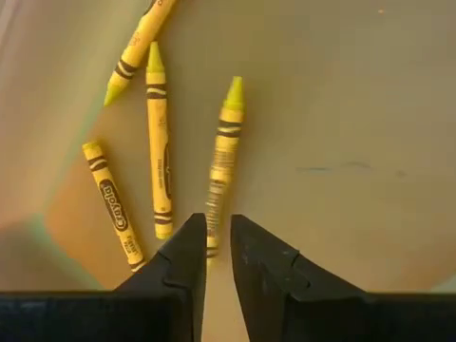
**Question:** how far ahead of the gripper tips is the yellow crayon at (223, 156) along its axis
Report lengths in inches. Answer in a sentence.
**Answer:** Looking down the gripper's axis, the fingertips are behind the yellow crayon at (223, 156) by 1.4 inches.

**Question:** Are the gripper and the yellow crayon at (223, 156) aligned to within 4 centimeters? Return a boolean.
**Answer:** true

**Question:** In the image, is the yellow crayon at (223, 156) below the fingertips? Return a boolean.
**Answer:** False.

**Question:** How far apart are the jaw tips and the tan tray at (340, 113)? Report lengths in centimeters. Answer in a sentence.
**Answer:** The tan tray at (340, 113) sits 6.5 centimeters from the gripper's fingertips.

